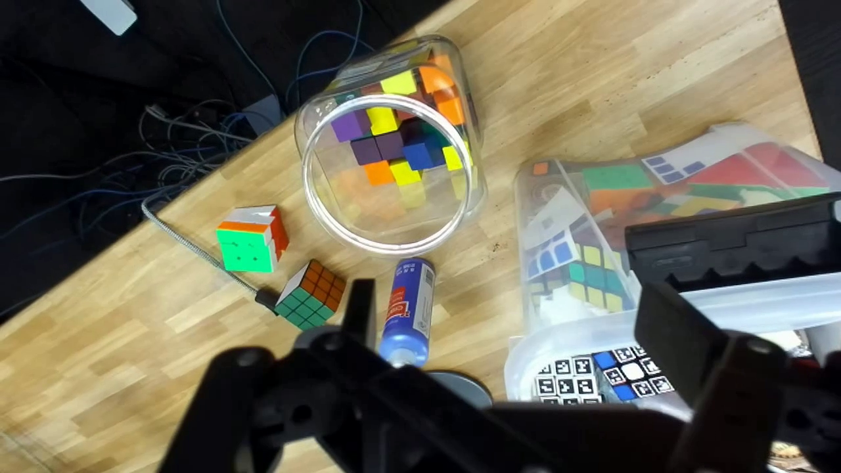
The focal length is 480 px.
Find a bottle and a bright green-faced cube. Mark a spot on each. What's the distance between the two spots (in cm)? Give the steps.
Bottle: at (404, 343), depth ≈ 47.2 cm
Bright green-faced cube: at (246, 251), depth ≈ 53.9 cm
Gap across the image ≈ 19.9 cm
Depth gap = 53.9 − 47.2 = 6.7 cm
Distance = √(gap across the image² + depth gap²) = √(19.9² + 6.7²) = 21.0 cm
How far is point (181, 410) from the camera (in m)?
0.801
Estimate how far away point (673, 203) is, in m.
0.400
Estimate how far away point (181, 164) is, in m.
1.357
